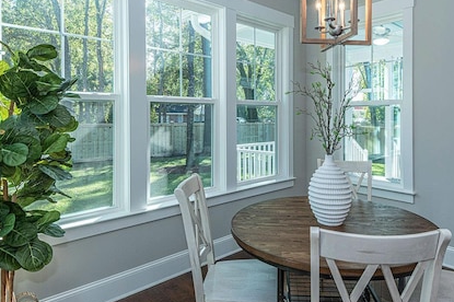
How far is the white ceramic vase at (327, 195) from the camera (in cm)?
173.7
